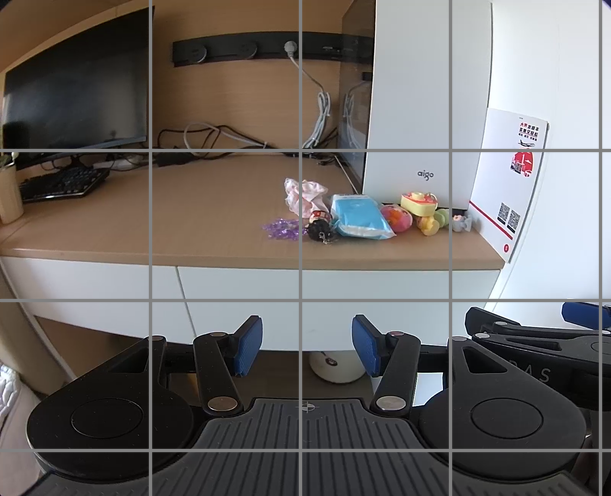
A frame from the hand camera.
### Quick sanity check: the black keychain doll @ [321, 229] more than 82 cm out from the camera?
No

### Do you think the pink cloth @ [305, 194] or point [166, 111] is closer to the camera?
The pink cloth @ [305, 194]

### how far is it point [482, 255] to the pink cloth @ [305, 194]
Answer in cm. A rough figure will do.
28 cm

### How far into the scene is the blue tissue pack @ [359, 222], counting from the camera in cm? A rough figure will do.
36 cm

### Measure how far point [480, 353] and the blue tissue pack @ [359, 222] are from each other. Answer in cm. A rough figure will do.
29 cm

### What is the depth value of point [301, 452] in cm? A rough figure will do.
5 cm

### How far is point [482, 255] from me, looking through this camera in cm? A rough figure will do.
37 cm

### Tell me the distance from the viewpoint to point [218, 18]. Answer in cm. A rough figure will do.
59 cm

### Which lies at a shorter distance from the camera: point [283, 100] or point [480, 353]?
Point [480, 353]

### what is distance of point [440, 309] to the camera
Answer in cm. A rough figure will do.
40 cm

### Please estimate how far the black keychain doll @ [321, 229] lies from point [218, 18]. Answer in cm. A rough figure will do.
73 cm

